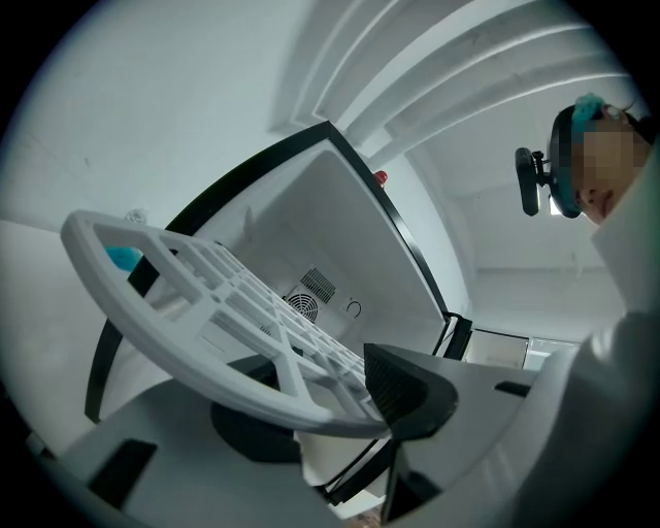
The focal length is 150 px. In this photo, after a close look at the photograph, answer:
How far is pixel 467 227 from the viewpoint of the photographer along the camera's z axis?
1710 millimetres

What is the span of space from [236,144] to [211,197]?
69.8cm

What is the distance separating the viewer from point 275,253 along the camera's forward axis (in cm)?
31.4

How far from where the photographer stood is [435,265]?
1210 mm

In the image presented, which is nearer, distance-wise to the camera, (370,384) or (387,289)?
(370,384)

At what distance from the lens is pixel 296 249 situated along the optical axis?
334 mm

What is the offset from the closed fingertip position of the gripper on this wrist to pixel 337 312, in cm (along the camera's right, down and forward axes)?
(0.5, 6.4, 27.1)

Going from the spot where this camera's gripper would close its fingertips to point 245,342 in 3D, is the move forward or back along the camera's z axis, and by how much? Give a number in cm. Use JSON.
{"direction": "back", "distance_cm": 5.4}

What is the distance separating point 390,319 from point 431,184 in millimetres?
1624

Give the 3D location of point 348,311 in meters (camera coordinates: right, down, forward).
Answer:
(0.040, 0.120, 0.396)

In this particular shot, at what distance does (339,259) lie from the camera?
334 mm

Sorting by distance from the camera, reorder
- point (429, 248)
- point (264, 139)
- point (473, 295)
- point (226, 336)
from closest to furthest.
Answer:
point (226, 336) → point (264, 139) → point (429, 248) → point (473, 295)

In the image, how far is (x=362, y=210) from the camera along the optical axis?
0.186 meters

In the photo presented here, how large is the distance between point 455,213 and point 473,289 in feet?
4.024

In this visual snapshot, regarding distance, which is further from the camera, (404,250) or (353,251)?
(353,251)

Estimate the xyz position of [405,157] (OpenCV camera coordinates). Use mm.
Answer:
(644, -963, 1127)

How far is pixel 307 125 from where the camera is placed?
2.212ft

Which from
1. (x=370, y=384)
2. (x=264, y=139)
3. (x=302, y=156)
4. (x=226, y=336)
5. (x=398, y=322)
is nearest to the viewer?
(x=370, y=384)

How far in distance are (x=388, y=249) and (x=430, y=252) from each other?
122.2 cm

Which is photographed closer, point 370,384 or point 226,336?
point 370,384

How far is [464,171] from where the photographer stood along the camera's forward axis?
1.201 metres

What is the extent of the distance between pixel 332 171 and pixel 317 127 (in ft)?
0.170

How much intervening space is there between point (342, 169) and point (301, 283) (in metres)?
0.245

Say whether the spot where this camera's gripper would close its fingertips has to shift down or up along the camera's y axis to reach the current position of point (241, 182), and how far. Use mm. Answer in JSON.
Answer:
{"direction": "up", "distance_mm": 120}

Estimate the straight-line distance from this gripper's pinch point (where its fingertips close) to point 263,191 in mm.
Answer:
138

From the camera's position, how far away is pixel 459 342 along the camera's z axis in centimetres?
23.3

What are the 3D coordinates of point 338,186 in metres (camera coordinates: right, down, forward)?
(0.007, -0.097, 0.175)
